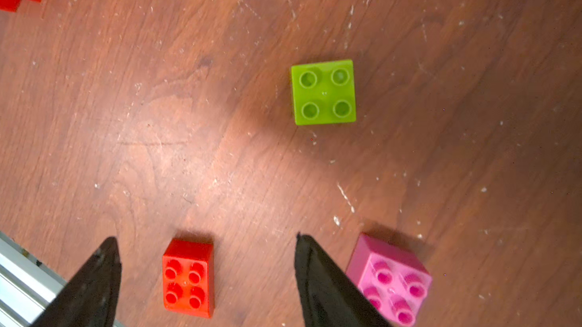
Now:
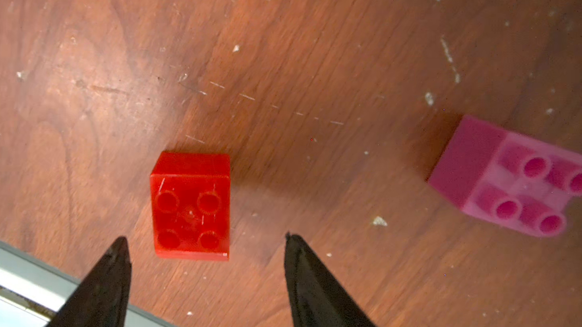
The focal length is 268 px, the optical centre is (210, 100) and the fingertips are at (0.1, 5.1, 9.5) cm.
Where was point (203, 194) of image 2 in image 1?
[191, 272]
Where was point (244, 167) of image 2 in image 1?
[223, 253]
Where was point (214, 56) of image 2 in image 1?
[202, 184]
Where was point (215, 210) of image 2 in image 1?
[197, 284]
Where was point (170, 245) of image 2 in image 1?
[172, 302]
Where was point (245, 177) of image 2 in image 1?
[223, 261]
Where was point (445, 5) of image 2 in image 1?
[336, 165]
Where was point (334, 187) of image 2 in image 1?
[282, 274]
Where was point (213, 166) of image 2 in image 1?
[199, 254]
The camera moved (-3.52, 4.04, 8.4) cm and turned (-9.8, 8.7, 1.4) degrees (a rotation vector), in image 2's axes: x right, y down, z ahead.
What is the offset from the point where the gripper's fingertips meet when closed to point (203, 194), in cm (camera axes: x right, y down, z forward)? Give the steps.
Same point in image 1: (191, 272)
Lens distortion: small
Corrected for the turn = (191, 272) rotated by (9.8, -8.7, -1.4) degrees = (156, 217)
Parallax in x = 156 - 203 = -47 px
Pixels from centre = 156 - 210 = -54 px
Depth = (focal length × move right - pixels from centre × move ahead) / parallax = (268 × (-3.52) - (-54) × 8.4) / (-47) = (-943.36 - (-453.6)) / (-47) = -489.76 / (-47) = 10.4 cm
Right of the camera ≈ -0.3 cm
Down from the camera ≈ 3.4 cm
From the fingertips = (right, down, depth) - fingertips = (-0.3, 3.4, 10.4) - (0.1, 5.1, 9.5) = (-0.4, -1.7, 0.9) cm
Between the fingers? no
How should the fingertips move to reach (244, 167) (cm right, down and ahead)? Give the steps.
Same point in image 1: (223, 253)
Lens distortion: small
Corrected for the turn = (223, 253) rotated by (9.8, -8.7, -1.4) degrees = (186, 198)
Parallax in x = 186 - 244 = -58 px
Pixels from centre = 186 - 210 = -24 px
Depth = (focal length × move right - pixels from centre × move ahead) / parallax = (268 × (-3.52) - (-24) × 8.4) / (-58) = (-943.36 - (-201.6)) / (-58) = -741.76 / (-58) = 12.8 cm
Right of the camera ≈ 1.6 cm
Down from the camera ≈ 3.0 cm
From the fingertips = (right, down, depth) - fingertips = (1.6, 3.0, 12.8) - (0.1, 5.1, 9.5) = (1.5, -2.1, 3.3) cm
Between the fingers? no
